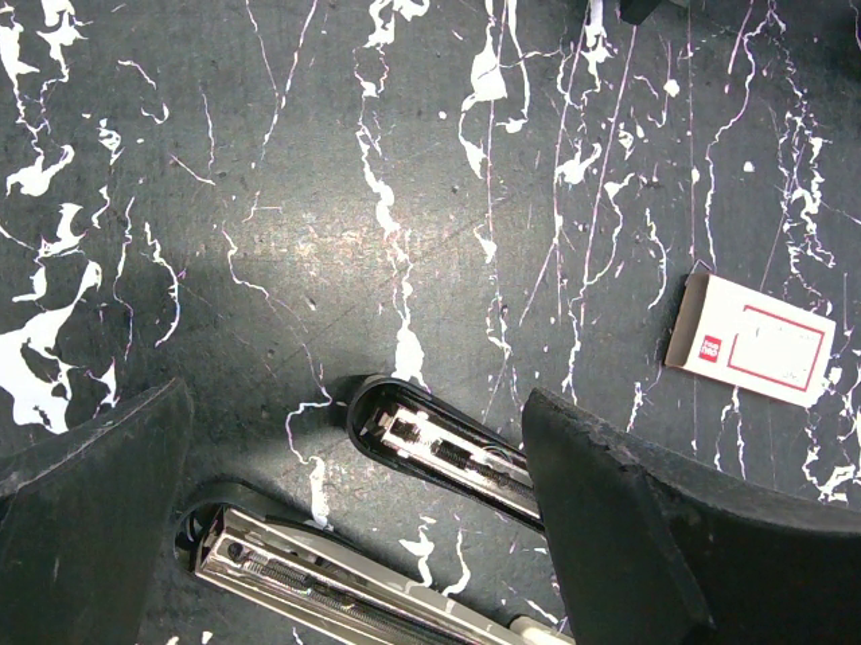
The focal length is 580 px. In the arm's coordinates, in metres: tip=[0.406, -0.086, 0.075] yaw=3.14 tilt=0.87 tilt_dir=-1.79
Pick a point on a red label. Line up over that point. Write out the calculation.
Red label: pixel (709, 348)
Where the gripper would land: (314, 372)
Error right in the image: about 0.157 m
Error up in the image: about 0.006 m
Image right, in the arm's axes = (cos(yaw), sin(yaw)) = (cos(3.14), sin(3.14)) = (-1.000, 0.002)
Image up, in the arm's axes = (-sin(yaw), cos(yaw)) = (-0.002, -1.000)
Move = error right * image right + error up * image up = 0.157 * (-1.000, 0.002) + 0.006 * (-0.002, -1.000) = (-0.157, -0.006) m
Target = tip + move = (0.406, -0.086) + (-0.157, -0.006) = (0.249, -0.092) m
Length of the move = sqrt((-0.157)^2 + (-0.006)^2) = 0.157 m
Lined up to begin with (within 0.02 m)? 0.157 >= 0.02, so no
